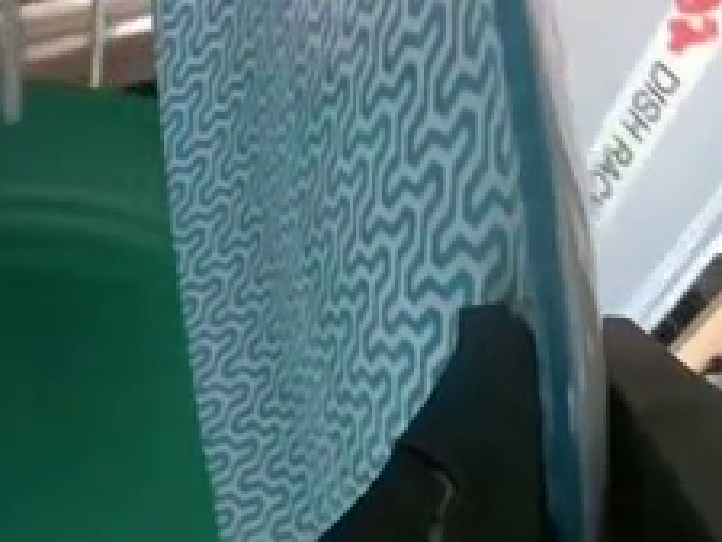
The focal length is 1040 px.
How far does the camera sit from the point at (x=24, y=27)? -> 0.280 m.
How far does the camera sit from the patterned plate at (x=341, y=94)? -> 0.145 m.
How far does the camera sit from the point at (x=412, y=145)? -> 0.126 m.
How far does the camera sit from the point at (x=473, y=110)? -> 0.110 m.
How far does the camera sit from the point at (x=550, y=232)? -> 0.086 m.
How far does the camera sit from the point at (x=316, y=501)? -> 0.167 m.
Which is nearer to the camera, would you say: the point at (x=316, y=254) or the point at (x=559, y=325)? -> The point at (x=559, y=325).
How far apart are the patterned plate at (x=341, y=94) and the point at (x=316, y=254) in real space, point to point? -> 0.027 m.
